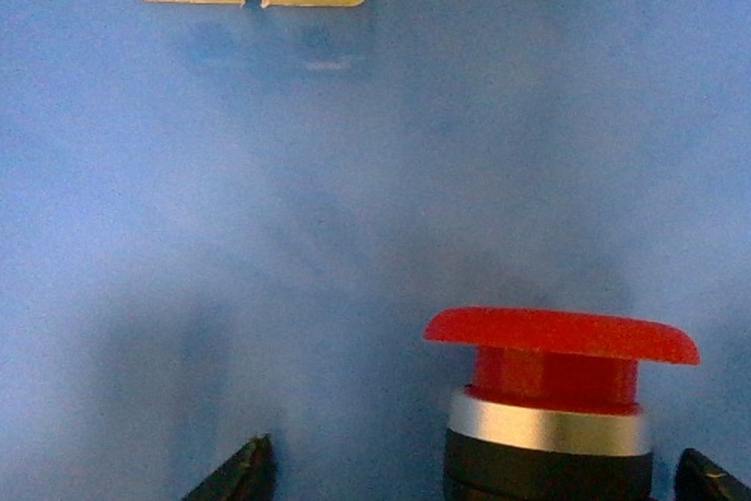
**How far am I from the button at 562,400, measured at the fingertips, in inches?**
0.9 inches

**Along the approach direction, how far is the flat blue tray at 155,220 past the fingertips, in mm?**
30 millimeters

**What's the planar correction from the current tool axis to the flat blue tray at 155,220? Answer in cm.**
Left by 5.7 centimeters, then up by 2.9 centimeters

